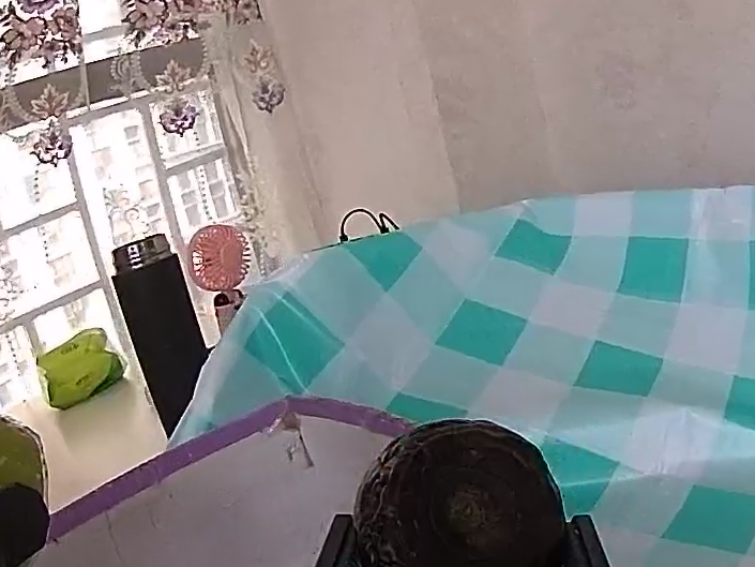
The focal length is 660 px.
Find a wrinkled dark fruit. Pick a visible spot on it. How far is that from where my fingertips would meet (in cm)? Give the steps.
Where the fingertips would meet: at (467, 555), depth ≈ 12.9 cm
Wrinkled dark fruit: at (457, 546), depth ≈ 10.8 cm
Ahead = object depth - fingertip depth = 10.8 - 12.9 = -2.1 cm
Right of the fingertips ≈ -0.2 cm
Down from the fingertips ≈ -0.8 cm
Straight-line distance = sqrt(ahead^2 + right^2 + down^2) = sqrt((-2.1)^2 + (-0.2)^2 + (-0.8)^2) = 2.3 cm
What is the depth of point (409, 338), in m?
0.510
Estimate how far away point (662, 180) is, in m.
0.944
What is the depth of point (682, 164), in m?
0.907
